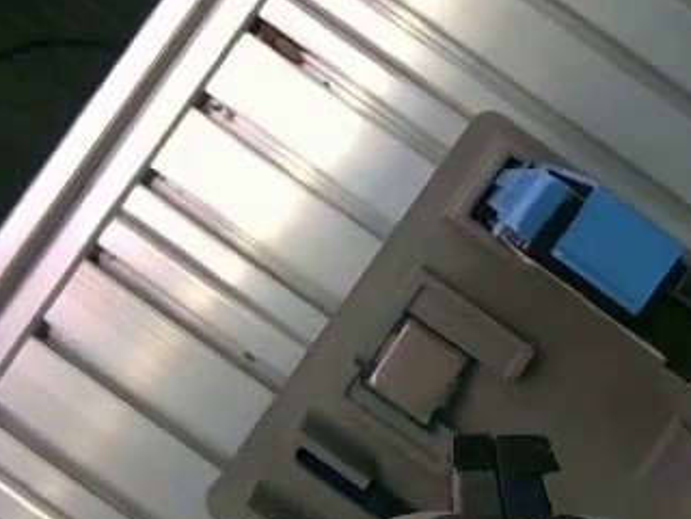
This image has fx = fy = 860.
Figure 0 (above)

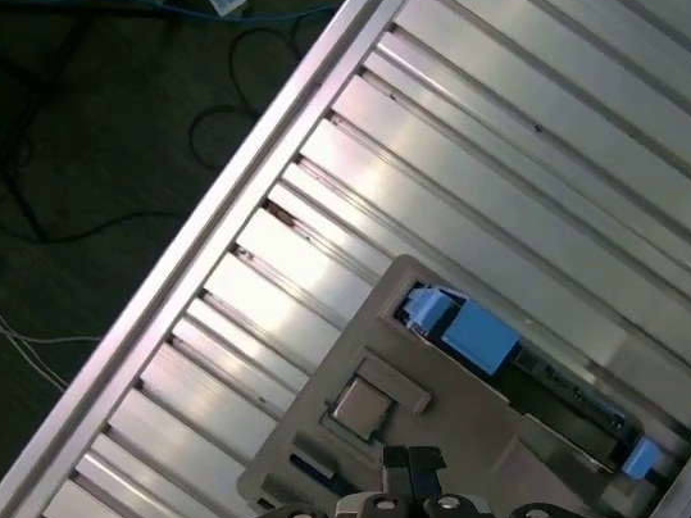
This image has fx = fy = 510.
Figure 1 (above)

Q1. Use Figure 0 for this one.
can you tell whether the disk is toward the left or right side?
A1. right

